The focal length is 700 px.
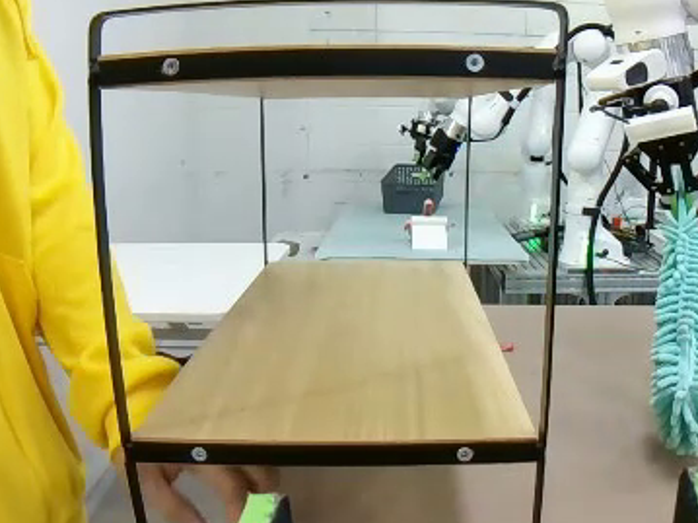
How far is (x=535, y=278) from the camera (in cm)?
203.8

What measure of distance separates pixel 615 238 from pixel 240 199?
6.717ft

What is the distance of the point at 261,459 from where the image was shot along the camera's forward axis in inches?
12.76

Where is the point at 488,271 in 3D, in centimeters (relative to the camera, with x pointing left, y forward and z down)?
(-40.5, 200.9, 2.6)

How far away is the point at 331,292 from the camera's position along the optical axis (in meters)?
0.583

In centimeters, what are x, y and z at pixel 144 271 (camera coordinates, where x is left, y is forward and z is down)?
(41.4, 138.3, 1.5)

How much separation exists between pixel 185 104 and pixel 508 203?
1.728m

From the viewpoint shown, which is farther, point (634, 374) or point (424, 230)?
point (424, 230)

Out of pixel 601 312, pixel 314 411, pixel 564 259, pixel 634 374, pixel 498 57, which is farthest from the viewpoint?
pixel 564 259

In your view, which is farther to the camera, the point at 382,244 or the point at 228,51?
the point at 382,244

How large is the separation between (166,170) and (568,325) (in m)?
2.623

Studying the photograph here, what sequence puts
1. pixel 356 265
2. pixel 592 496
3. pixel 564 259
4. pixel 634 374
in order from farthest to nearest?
pixel 564 259 → pixel 634 374 → pixel 356 265 → pixel 592 496

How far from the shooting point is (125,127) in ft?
8.871

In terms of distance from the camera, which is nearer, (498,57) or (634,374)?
(498,57)

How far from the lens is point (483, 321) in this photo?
1.614 feet

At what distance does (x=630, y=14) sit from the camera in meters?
0.676

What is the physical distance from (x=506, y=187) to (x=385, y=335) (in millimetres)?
2742

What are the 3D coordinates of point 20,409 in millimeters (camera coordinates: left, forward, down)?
(247, 478, 104)

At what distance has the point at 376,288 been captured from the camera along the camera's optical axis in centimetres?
59.1

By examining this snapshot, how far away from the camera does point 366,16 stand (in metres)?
3.496

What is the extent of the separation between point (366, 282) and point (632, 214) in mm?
2280

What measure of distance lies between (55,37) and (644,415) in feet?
6.564

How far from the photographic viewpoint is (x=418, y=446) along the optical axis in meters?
0.317
